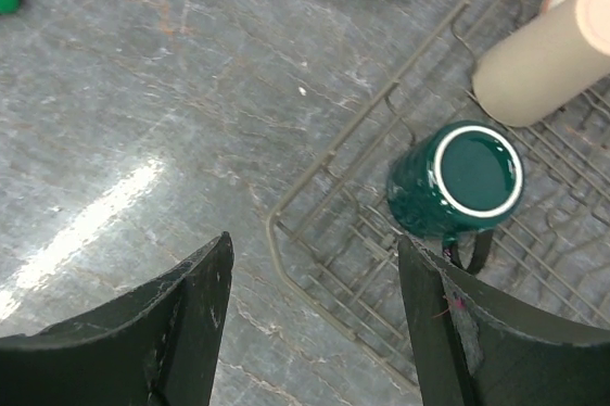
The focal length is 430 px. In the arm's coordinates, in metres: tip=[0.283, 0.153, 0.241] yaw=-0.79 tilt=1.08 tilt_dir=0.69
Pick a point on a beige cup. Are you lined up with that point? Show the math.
Beige cup: at (579, 42)
Going straight down, the gripper lands at: (276, 265)
Offset right in the picture ≈ 0.206 m
Offset up in the picture ≈ 0.153 m
Picture right, in the arm's axes = (cos(yaw), sin(yaw)) = (cos(-0.79), sin(-0.79)) = (0.704, -0.710)
Picture up, in the arm's axes = (-sin(yaw), cos(yaw)) = (0.710, 0.704)
Move = offset right · picture right + offset up · picture up = 0.206 · (0.704, -0.710) + 0.153 · (0.710, 0.704) = (0.254, -0.039) m
Goal = tip + move = (0.283, 0.153) + (0.254, -0.039) = (0.537, 0.114) m
Length of the move = √(0.254² + (-0.039)²) = 0.257 m
Lined up (within 0.02 m)? 0.257 ≥ 0.02, so no
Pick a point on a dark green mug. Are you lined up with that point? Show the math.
Dark green mug: at (456, 184)
Going straight down, the gripper lands at: (276, 265)
Offset right in the picture ≈ 0.122 m
Offset up in the picture ≈ 0.055 m
Picture right, in the arm's axes = (cos(yaw), sin(yaw)) = (cos(-0.79), sin(-0.79)) = (0.704, -0.710)
Picture up, in the arm's axes = (-sin(yaw), cos(yaw)) = (0.710, 0.704)
Move = offset right · picture right + offset up · picture up = 0.122 · (0.704, -0.710) + 0.055 · (0.710, 0.704) = (0.125, -0.048) m
Goal = tip + move = (0.283, 0.153) + (0.125, -0.048) = (0.408, 0.105) m
Length of the move = √(0.125² + (-0.048)²) = 0.134 m
Lined up (within 0.02 m)? 0.134 ≥ 0.02, so no
